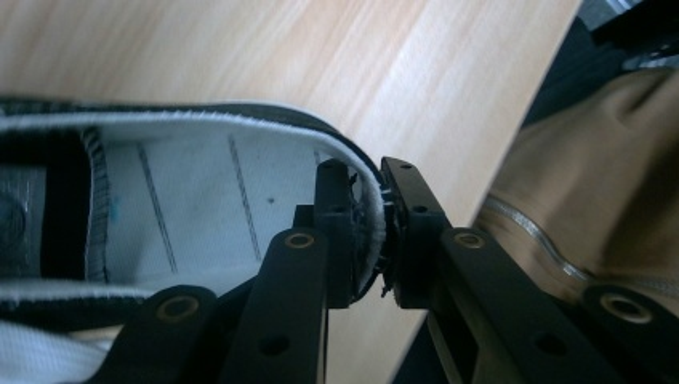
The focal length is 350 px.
Please compare pixel 650,176 and pixel 122,92 and say which is nearer to the camera. pixel 122,92
If you measured straight from pixel 122,92 to pixel 152,88 with a ruler, what would you get (cm)? Just the number. 1.1
What is the depth value of pixel 301,106 (cm)? Just the number. 15.8
Compute the depth of pixel 55,181 in camera coordinates. Answer in cm. Just the number. 12.0
Give me the range from the camera to pixel 152,88. Answer in cm. Just the number. 13.9
Depth to pixel 289,24, please. Answer in cm. Just the number. 15.3
Find the distance between pixel 650,176 and pixel 289,24. Answer in cm. Just the number. 24.4
Quick one: depth of pixel 37,48 (cm)? Just the number. 12.7
